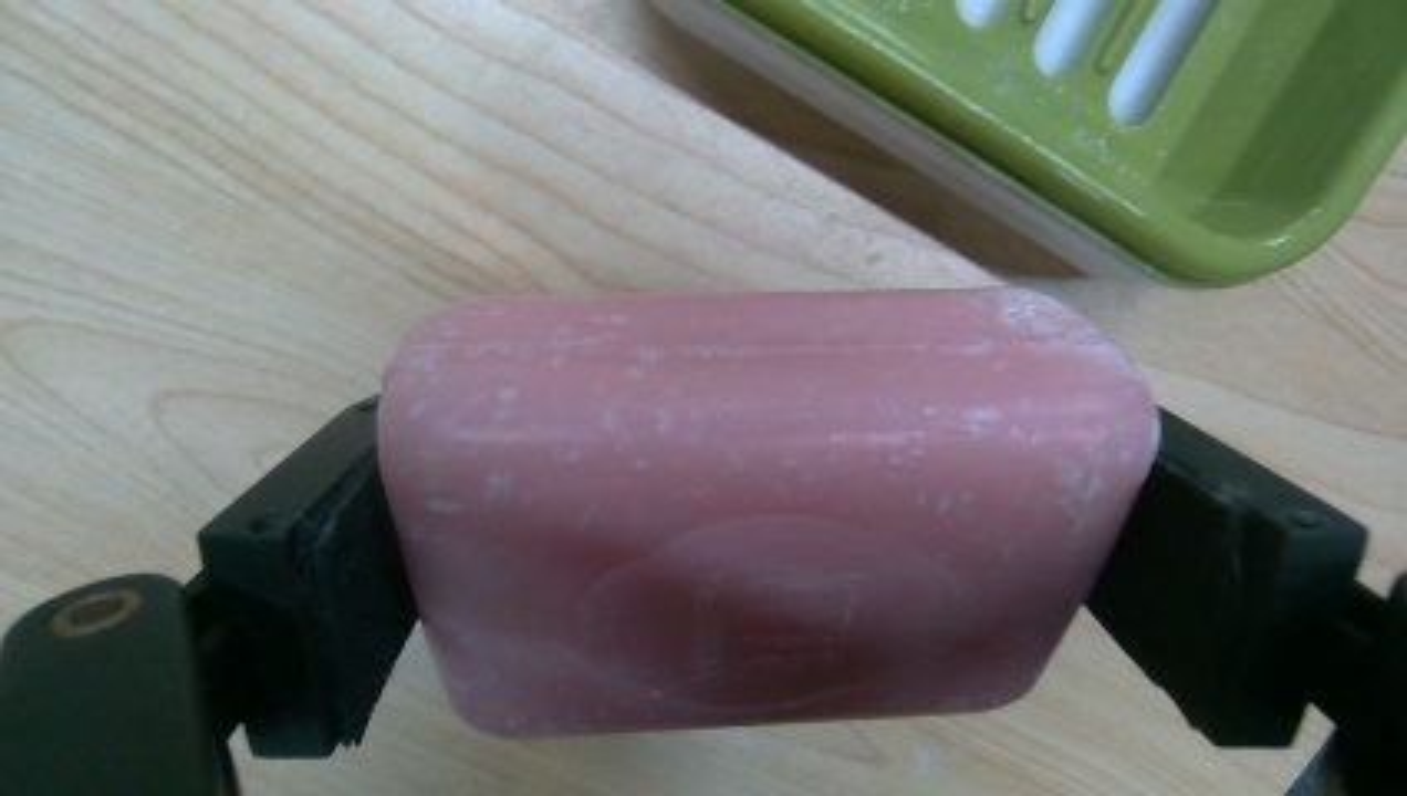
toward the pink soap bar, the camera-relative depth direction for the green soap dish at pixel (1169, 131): closer
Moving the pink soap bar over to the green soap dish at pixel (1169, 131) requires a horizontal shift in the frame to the right.
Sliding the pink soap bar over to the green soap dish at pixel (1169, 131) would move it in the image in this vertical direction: up.
